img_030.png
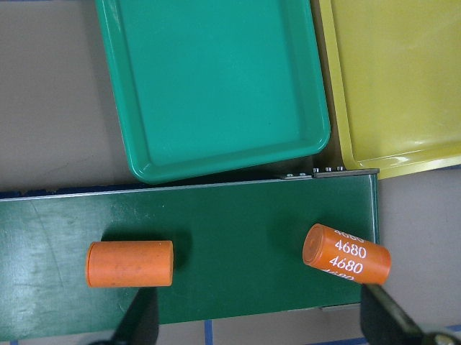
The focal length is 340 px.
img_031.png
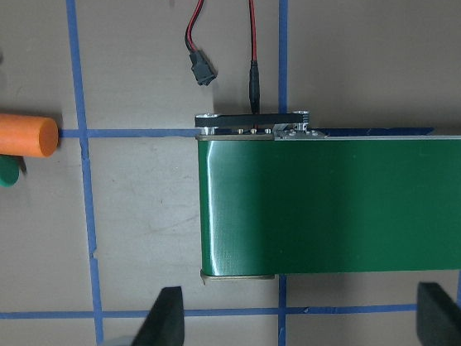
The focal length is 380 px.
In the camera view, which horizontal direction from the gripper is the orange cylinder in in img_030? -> right
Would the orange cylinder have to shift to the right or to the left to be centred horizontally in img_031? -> right
